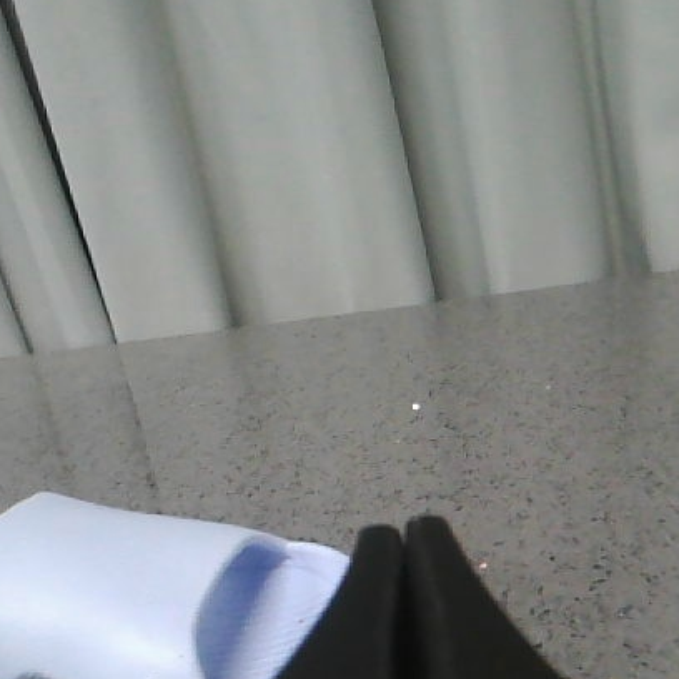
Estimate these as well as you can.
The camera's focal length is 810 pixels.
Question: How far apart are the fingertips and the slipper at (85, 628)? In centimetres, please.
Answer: 15 centimetres

